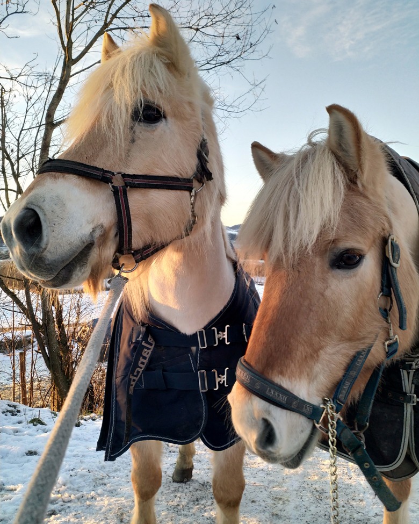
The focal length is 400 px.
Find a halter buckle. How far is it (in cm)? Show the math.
Pixel: (390, 251)
Opposite edges: (390, 235), (394, 267)
Size in the image = √((394 − 390)² + (267 − 235)²) = 32 px
Physical size ≈ 5.6 cm
Distance from the camera = focal length × physical size ÷ size in the image = 400 × 5.6 ÷ 32 = 70.0 cm
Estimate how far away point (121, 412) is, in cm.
102.4
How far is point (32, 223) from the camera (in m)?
0.69
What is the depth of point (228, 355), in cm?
101.8
